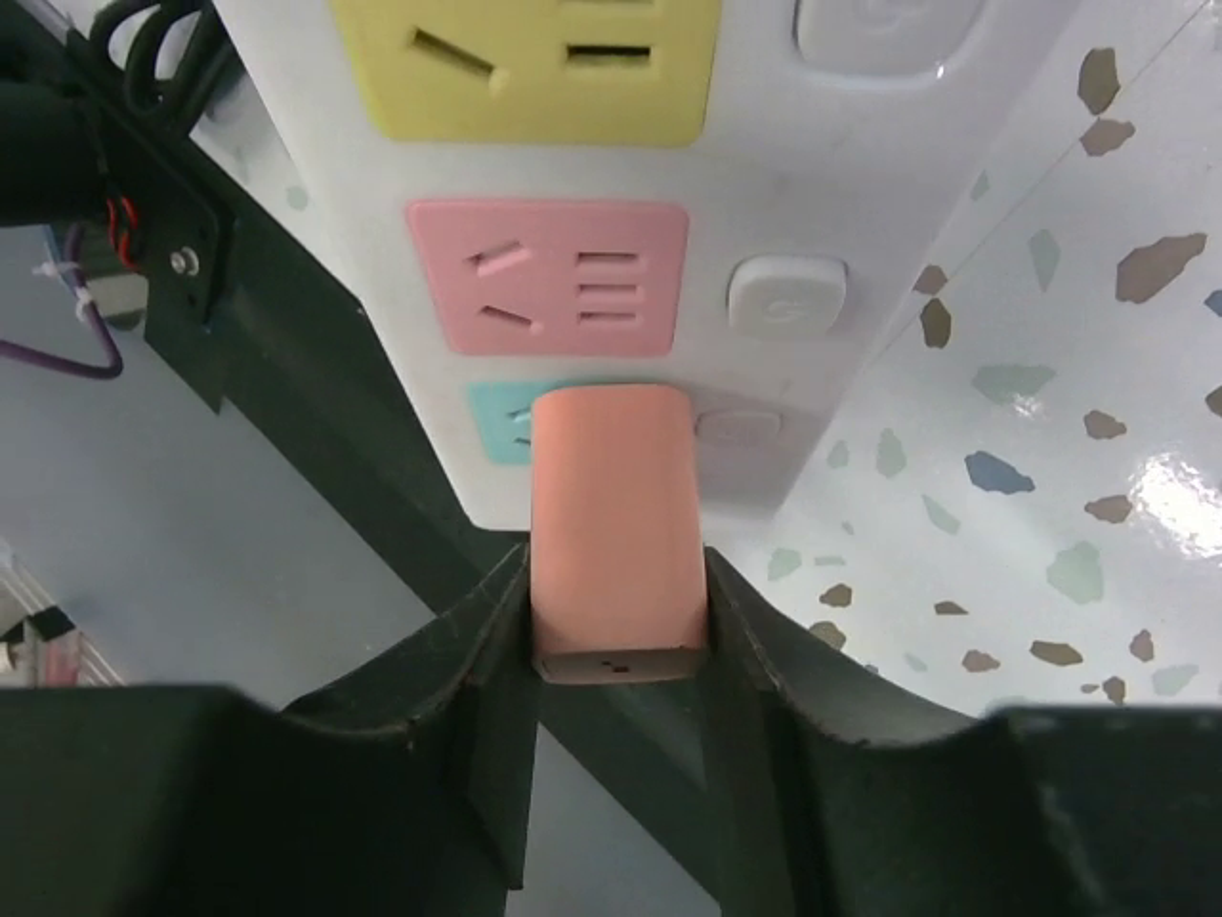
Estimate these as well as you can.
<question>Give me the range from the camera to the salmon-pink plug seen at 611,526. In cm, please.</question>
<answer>Somewhere near 11.6 cm.</answer>
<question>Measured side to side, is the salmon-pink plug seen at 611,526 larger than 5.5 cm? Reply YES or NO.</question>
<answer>NO</answer>
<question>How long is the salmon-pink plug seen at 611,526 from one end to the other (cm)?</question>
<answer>Maybe 4.8 cm.</answer>
